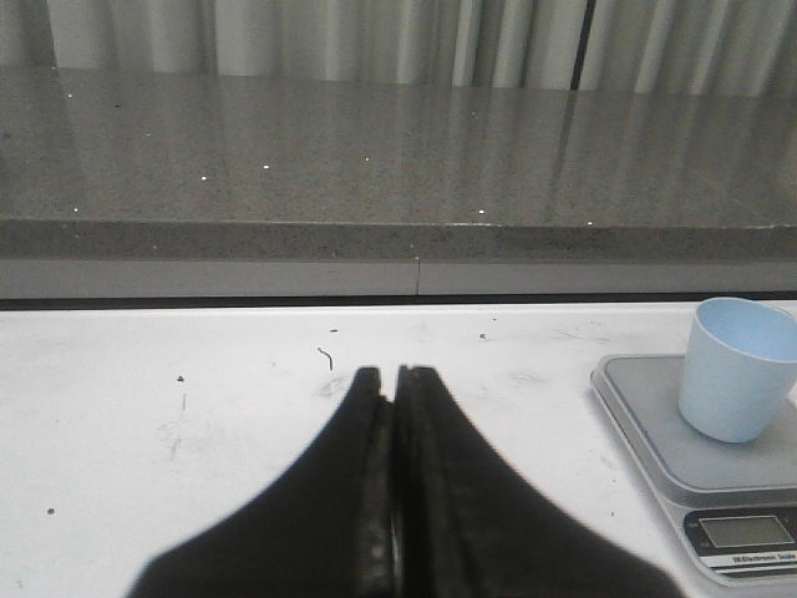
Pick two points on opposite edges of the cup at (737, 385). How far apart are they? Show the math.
Real size ≈ 10.2 cm
Edges: (726, 441), (754, 302)
Apparent size = sqrt((754 - 726)^2 + (441 - 302)^2) = 142 px
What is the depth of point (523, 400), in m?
0.520
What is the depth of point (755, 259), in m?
0.662
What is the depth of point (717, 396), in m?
0.420
